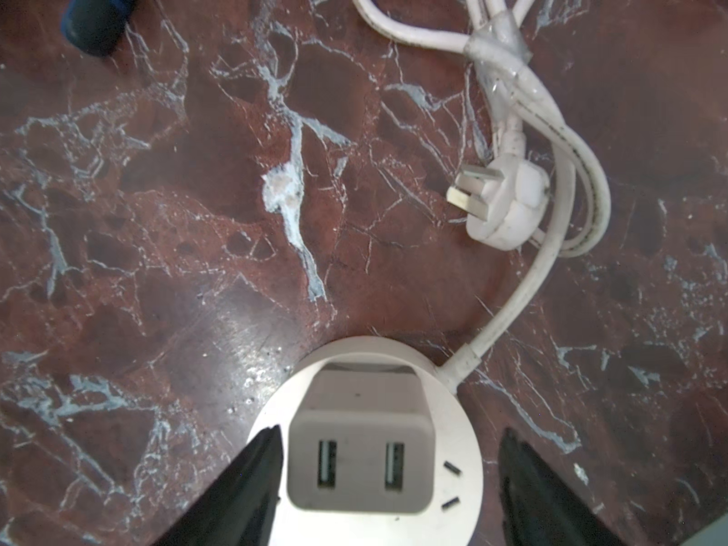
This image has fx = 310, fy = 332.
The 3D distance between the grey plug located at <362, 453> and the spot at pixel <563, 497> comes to 0.047 m.
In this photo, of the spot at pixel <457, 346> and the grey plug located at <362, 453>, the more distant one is the spot at pixel <457, 346>.
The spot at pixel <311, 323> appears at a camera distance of 0.158 m.
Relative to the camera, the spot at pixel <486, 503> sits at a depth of 0.154 m.
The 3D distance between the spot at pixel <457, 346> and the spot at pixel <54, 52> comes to 0.245 m.
